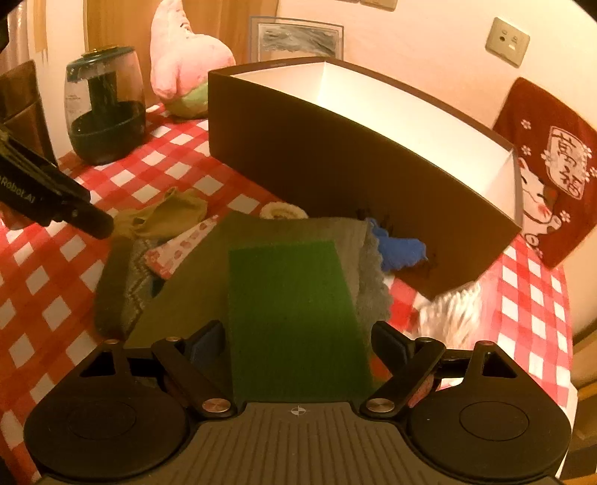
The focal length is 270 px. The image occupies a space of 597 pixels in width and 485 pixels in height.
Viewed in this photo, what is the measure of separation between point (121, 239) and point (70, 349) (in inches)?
4.30

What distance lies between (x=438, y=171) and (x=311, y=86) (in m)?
0.339

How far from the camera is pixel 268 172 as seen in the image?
11.43 inches

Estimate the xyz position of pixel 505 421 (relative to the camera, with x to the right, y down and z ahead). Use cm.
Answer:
(4.7, 3.7, 4.1)

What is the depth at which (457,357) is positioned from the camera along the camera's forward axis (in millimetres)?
78

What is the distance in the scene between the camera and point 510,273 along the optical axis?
0.942 ft

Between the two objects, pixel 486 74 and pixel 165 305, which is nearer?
pixel 165 305

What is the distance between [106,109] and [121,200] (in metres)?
0.132

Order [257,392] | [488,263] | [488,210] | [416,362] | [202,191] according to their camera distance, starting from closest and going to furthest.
[416,362]
[257,392]
[488,210]
[488,263]
[202,191]

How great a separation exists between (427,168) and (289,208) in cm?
14.5

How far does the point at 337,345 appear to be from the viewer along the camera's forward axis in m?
0.120

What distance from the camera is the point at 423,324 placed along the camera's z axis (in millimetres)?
208

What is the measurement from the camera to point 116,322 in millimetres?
167

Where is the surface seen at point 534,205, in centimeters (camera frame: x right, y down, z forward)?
(36.1, -8.0, 30.7)

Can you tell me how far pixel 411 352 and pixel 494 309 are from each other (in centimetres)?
23.9

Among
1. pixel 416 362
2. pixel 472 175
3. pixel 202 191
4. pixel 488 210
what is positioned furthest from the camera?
pixel 472 175

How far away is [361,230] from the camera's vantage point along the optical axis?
218 millimetres

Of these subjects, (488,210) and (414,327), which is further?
(414,327)

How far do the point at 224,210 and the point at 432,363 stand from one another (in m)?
0.258

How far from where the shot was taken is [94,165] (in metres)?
0.306

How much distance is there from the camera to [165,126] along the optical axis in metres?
0.383

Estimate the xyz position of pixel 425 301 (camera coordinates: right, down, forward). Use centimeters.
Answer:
(12.3, 4.2, 24.7)

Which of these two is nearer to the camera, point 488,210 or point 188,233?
point 488,210
